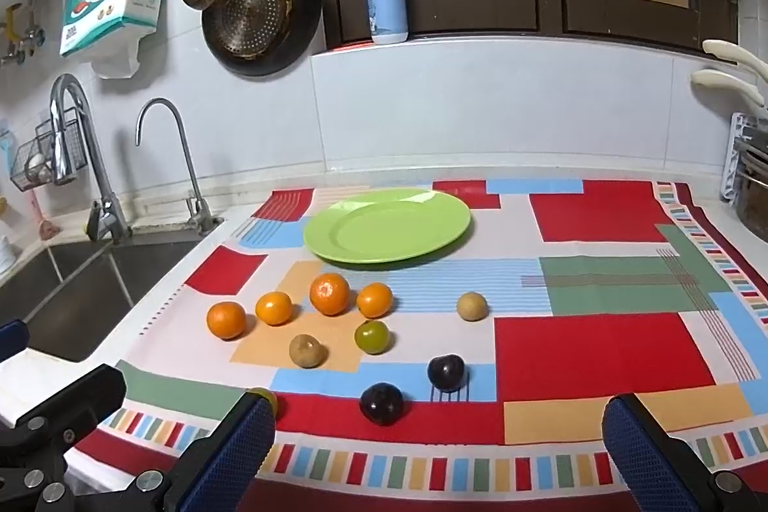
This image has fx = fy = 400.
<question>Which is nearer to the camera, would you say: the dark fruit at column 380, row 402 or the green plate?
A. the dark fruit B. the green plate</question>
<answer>A</answer>
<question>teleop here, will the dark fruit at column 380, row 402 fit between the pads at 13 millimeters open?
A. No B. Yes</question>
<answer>A</answer>
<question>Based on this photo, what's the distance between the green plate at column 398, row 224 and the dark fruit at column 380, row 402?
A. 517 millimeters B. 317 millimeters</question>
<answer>B</answer>
